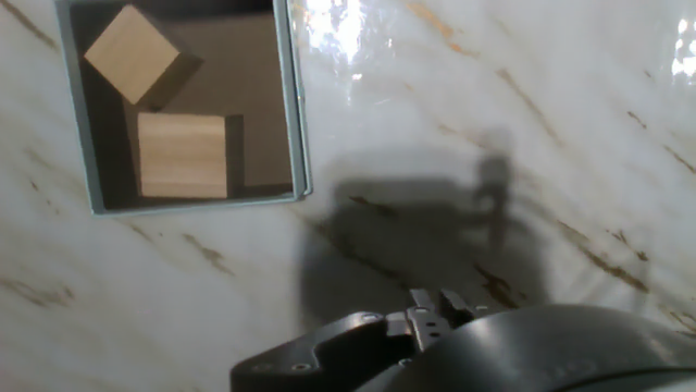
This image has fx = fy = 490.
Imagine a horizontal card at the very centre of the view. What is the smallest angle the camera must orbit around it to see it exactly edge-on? 79°
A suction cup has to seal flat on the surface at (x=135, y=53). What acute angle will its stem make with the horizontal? 86°
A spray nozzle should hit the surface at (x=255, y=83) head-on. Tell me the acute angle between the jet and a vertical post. 1°
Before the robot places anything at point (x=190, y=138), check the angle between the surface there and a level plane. 1°
